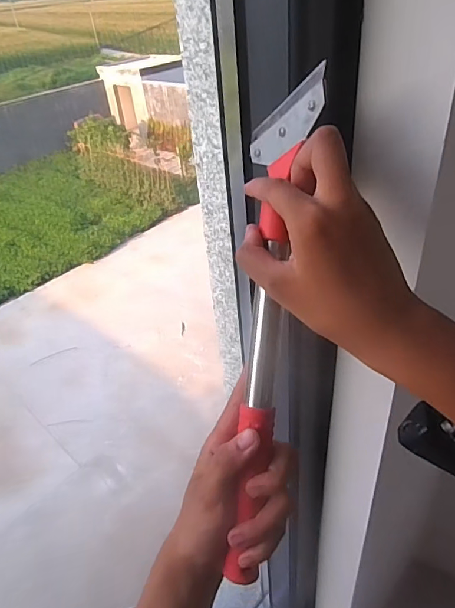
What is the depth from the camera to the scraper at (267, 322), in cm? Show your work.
Edge pixels: (303, 81), (234, 585)
Actual size across the view ≈ 35.6 cm
Size in pixels = √((303 - 234)² + (585 - 81)²) = 509 px
Focal length ≈ 440 px
Depth = focal length · actual size / size in pixels = 440 · 35.6 / 509 = 30.8 cm
